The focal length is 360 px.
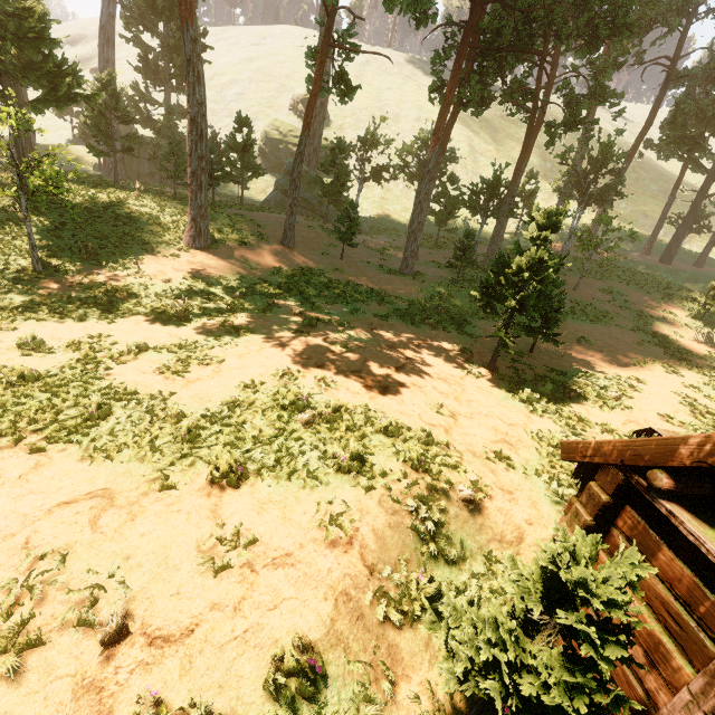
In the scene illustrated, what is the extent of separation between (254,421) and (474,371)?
9101mm

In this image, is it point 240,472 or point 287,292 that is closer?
point 240,472

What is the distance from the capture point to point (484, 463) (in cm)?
853

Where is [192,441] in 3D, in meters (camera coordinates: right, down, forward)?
(-3.24, 1.66, 7.03)

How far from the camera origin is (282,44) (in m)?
71.1

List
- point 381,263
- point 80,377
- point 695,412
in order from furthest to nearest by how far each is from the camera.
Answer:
point 381,263 → point 695,412 → point 80,377

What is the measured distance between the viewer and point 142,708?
3.87 metres

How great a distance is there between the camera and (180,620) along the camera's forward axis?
4.52 m

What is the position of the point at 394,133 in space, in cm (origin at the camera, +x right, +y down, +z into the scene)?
(541, -3239, 5169)

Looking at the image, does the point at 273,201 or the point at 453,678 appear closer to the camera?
the point at 453,678

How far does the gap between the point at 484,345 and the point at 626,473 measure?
1329 cm

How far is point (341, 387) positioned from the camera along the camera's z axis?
9.89m

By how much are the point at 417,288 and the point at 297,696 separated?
20.8 m

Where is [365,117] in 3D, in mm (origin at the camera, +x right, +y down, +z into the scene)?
(1225, -35045, 52281)

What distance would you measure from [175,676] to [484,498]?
5.84 metres

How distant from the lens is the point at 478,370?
46.1 feet

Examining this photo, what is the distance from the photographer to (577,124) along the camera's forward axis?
22.2 metres

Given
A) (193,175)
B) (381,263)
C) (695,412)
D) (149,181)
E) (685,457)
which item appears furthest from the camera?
(149,181)

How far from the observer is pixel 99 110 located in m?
21.2

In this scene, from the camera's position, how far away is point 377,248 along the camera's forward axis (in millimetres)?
29312

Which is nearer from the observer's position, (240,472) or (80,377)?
(240,472)

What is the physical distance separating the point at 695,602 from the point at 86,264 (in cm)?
1950

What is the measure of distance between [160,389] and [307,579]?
582 cm
